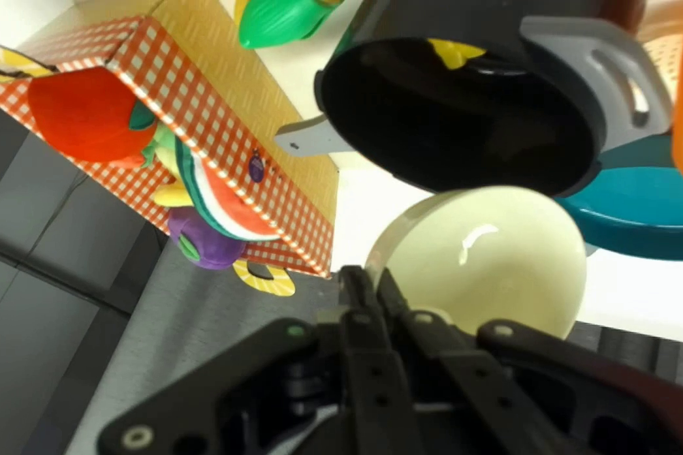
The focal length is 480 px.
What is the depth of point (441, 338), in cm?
11.8
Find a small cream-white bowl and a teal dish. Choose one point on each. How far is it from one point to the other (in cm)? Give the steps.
Small cream-white bowl: pixel (494, 255), depth ≈ 18.1 cm
Teal dish: pixel (631, 208), depth ≈ 34.8 cm
Offset across the image ≈ 17.8 cm
Depth offset = 34.8 - 18.1 = 16.7 cm
Total distance = sqrt(offset across the image^2 + depth offset^2) = sqrt(17.8^2 + 16.7^2) = 24.4 cm
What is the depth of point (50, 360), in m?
2.57
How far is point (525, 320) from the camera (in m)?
0.18
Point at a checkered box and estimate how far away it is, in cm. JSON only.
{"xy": [239, 130], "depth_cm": 33.2}
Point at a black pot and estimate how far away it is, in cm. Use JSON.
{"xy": [462, 130], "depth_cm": 26.2}
